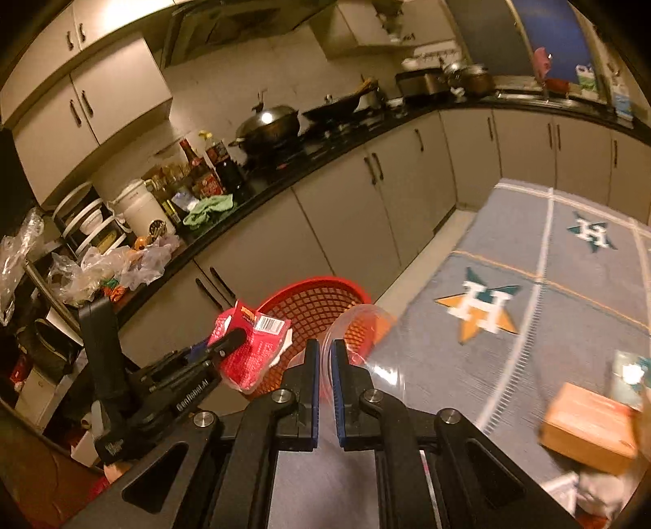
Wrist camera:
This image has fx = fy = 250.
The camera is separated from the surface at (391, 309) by 119.6 cm.
